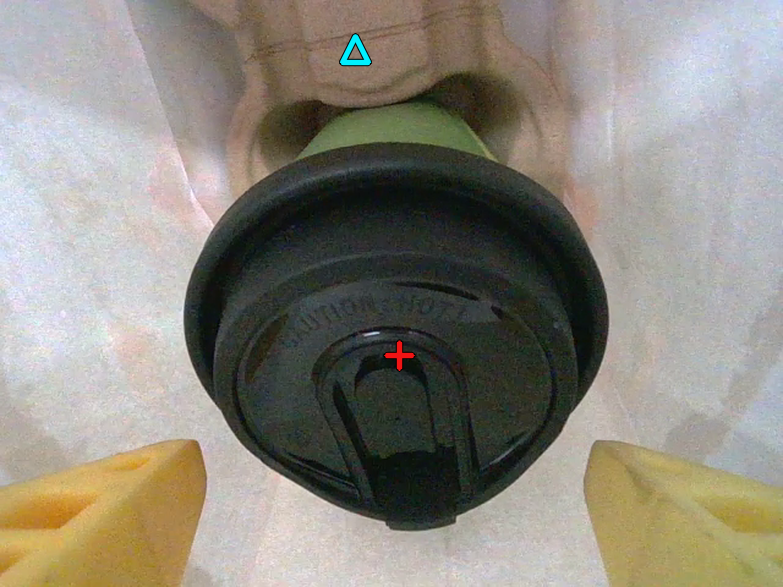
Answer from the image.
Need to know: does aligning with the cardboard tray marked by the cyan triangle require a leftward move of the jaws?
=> yes
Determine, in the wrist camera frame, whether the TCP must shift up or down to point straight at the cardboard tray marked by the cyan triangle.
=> up
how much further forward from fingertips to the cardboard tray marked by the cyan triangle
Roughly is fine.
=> about 3 inches
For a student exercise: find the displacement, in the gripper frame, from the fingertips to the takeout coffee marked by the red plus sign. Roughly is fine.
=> right by 0 inches, up by 1 inch, forward by 0 inches
